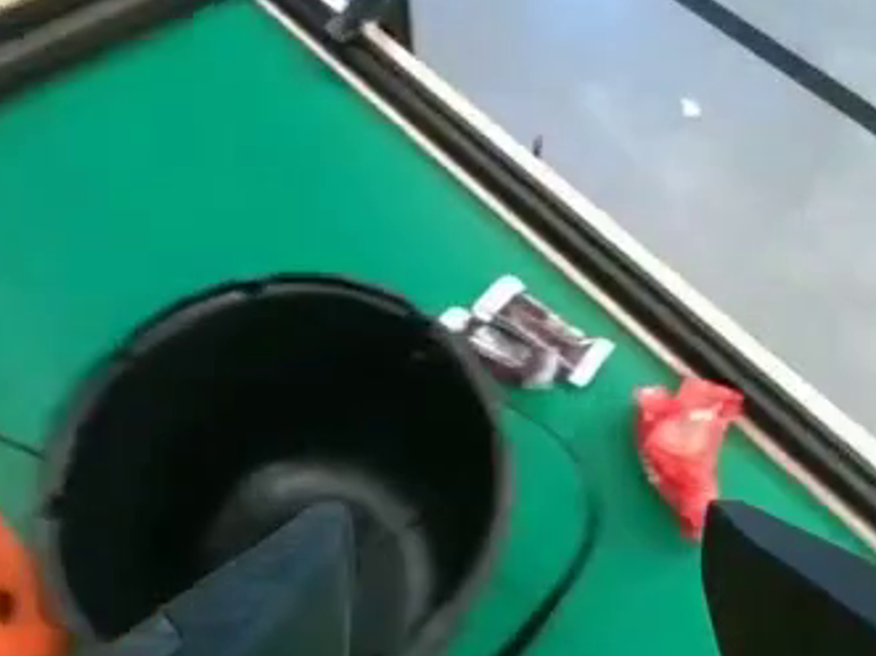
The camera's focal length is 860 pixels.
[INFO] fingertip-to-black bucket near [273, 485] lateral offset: 11cm left.
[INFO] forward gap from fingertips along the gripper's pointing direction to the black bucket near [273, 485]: 30cm.
